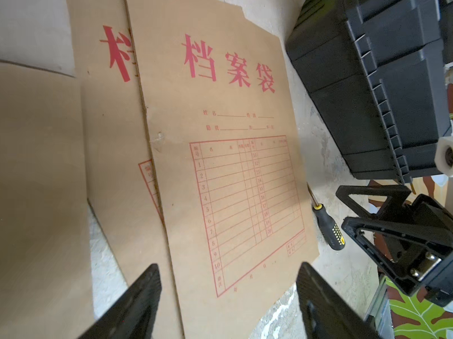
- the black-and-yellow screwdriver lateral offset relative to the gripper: 168 mm right.
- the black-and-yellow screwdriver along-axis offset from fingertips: 189 mm.
